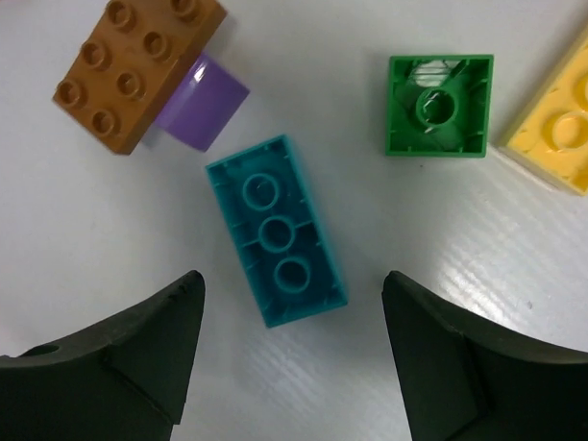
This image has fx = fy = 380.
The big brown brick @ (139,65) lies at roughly 127 millimeters from the camera.
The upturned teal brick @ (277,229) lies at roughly 139 millimeters from the camera.
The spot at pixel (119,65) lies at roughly 128 millimeters from the camera.
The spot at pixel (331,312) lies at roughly 155 millimeters from the camera.
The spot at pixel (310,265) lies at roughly 137 millimeters from the camera.
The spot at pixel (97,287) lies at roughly 173 millimeters from the camera.
